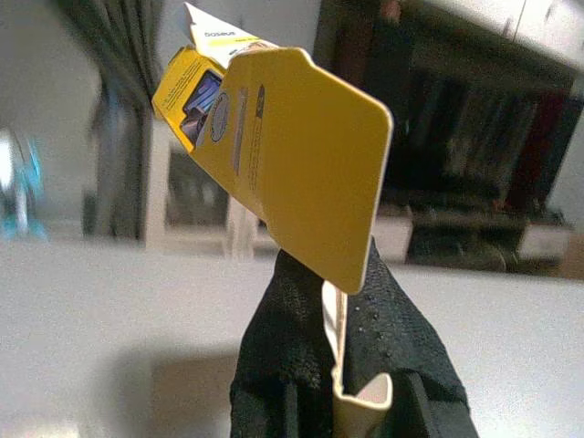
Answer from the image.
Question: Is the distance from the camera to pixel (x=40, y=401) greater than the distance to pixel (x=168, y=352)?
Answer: no

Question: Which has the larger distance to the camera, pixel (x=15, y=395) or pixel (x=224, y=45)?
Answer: pixel (x=15, y=395)

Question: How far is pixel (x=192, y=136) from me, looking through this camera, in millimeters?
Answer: 164

